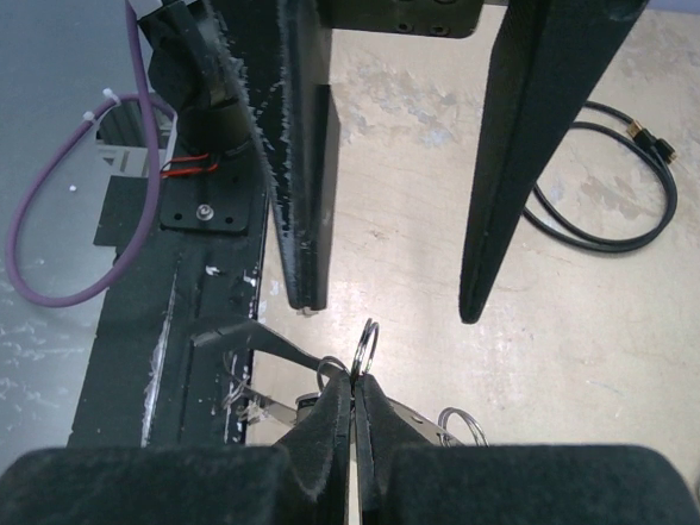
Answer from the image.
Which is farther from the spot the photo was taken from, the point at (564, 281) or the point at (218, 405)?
the point at (564, 281)
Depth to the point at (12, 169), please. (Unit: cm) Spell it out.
forty-two centimetres
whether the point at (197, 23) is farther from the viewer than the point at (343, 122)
nope
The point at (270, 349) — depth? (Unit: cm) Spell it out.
thirty-seven centimetres
